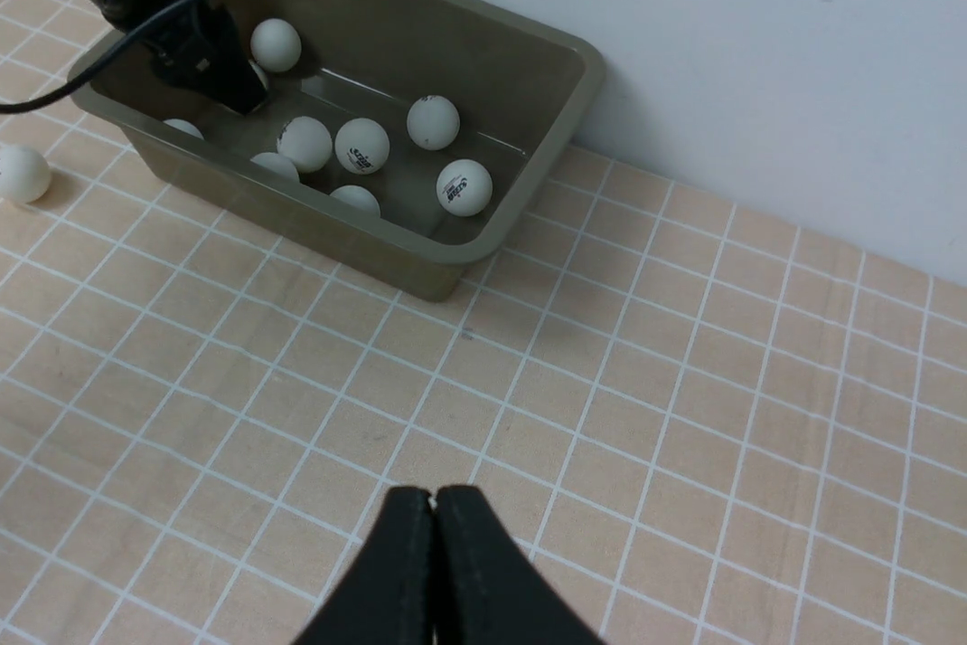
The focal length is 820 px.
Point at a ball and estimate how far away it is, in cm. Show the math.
Pixel: (463, 182)
Endpoints: (464, 159), (464, 216)
Size in the image = 216 - 159 = 57 px
Real size ~ 3.9 cm
Distance from the camera = focal length * real size / size in the image = 820 * 3.9 / 57 = 56.1 cm
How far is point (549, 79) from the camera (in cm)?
58.8
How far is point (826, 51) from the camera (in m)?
0.51
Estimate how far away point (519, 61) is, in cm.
59.1
